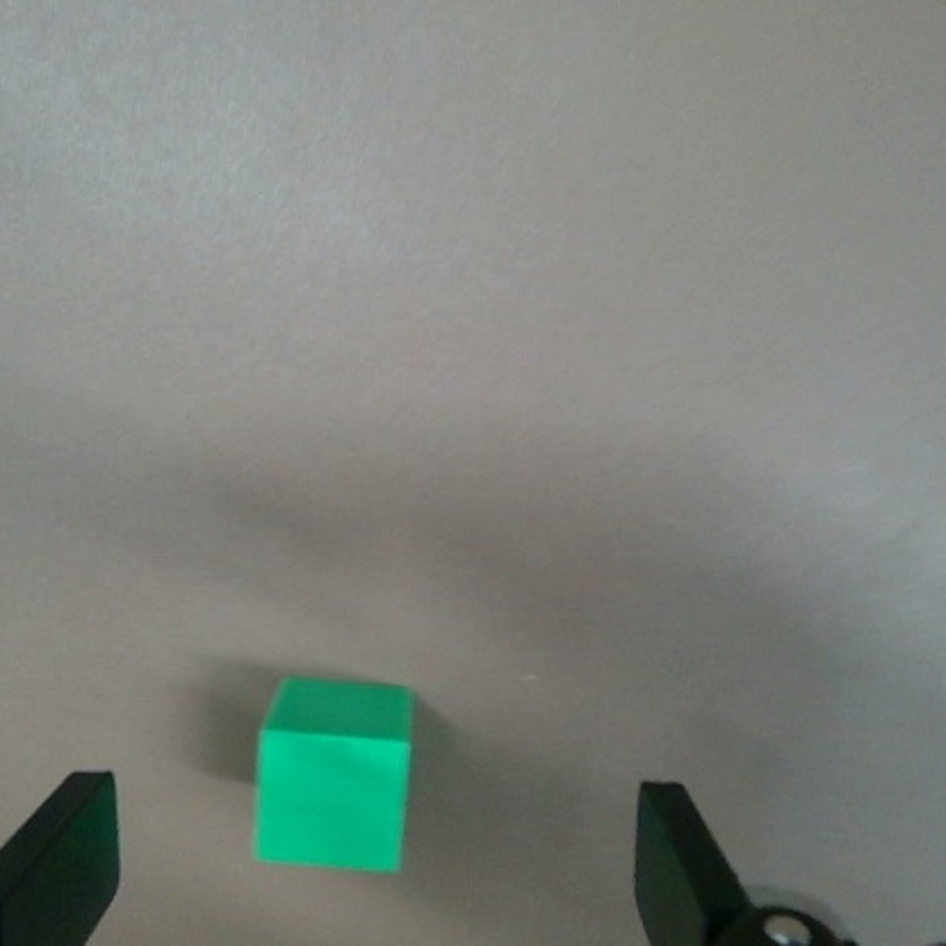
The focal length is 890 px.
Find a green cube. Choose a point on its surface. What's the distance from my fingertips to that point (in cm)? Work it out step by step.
Where the fingertips would meet: at (377, 836), depth ~ 16.4 cm
Green cube: at (338, 737), depth ~ 19.8 cm
Forward = object depth - fingertip depth = 19.8 - 16.4 = 3.4 cm
Right of the fingertips ~ -1.1 cm
Down from the fingertips ~ -0.9 cm
Straight-line distance = sqrt(forward**2 + right**2 + down**2) = sqrt(3.4**2 + (-1.1)**2 + (-0.9)**2) = 3.7 cm
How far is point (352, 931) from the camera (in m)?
0.24
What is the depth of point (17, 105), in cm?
20.3
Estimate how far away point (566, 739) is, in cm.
22.9
